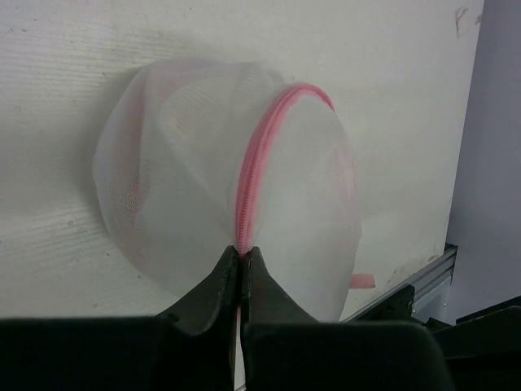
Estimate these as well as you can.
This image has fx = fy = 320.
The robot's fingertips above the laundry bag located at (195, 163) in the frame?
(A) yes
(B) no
(B)
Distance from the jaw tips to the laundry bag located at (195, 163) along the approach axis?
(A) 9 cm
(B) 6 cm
(A)
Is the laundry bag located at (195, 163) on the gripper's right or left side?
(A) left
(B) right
(A)
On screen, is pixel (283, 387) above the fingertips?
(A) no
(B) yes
(A)
